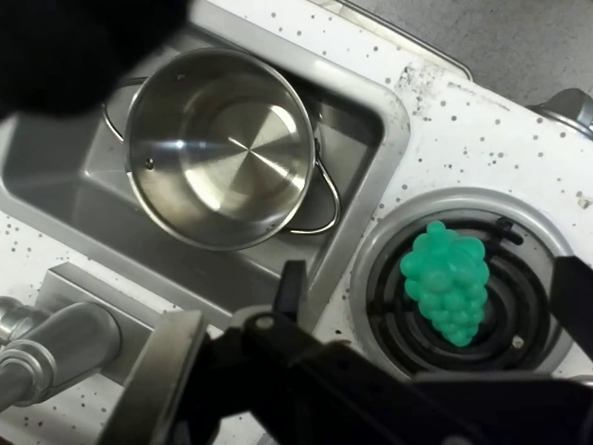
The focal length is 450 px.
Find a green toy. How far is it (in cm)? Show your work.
Pixel: (444, 269)
Edge pixels: (425, 317), (477, 239)
Size in pixels = sqrt((477 - 425)**2 + (317 - 239)**2) = 94 px
Real size ~ 5.0 cm
Depth = focal length * real size / size in pixels = 450 * 5.0 / 94 = 23.9 cm
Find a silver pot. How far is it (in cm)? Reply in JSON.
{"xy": [219, 139], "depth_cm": 35.1}
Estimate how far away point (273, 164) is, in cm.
34.3
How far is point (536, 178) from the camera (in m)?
0.257
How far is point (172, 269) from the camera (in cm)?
31.5
